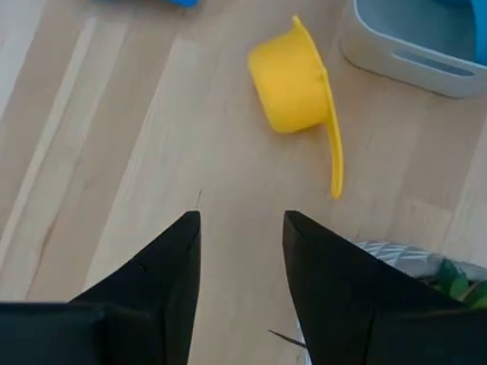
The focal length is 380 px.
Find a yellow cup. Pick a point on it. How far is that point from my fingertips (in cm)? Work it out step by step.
Where the fingertips would meet: at (240, 225), depth ≈ 11.0 cm
Yellow cup: at (295, 92), depth ≈ 28.0 cm
Ahead = object depth − fingertip depth = 28.0 − 11.0 = 17.0 cm
Right of the fingertips ≈ 5.7 cm
Down from the fingertips ≈ -6.9 cm
Distance = √(ahead² + right² + down²) = √(17.0² + 5.7² + (-6.9)²) = 19.2 cm
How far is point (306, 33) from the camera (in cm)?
27.9
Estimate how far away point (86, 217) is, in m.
0.351
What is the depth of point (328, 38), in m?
0.343
